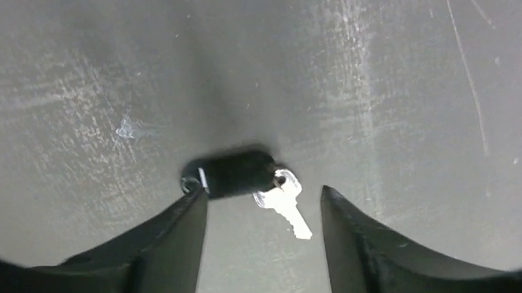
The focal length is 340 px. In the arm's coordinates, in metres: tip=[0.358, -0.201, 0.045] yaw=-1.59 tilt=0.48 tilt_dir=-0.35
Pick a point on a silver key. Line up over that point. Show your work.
Silver key: pixel (279, 198)
Where the gripper would land: (255, 172)
Error right in the picture ~ 0.014 m
Error up in the picture ~ -0.022 m
Picture right, in the arm's axes = (cos(yaw), sin(yaw)) = (cos(-1.59), sin(-1.59)) = (-0.019, -1.000)
Picture up, in the arm's axes = (-sin(yaw), cos(yaw)) = (1.000, -0.019)
Move = error right * picture right + error up * picture up = 0.014 * (-0.019, -1.000) + (-0.022) * (1.000, -0.019) = (-0.022, -0.014) m
Goal = tip + move = (0.358, -0.201) + (-0.022, -0.014) = (0.336, -0.215) m
Length of the move = sqrt((-0.022)**2 + (-0.014)**2) = 0.026 m
Lined up before the move (within 0.02 m)? 0.026 >= 0.02, so no
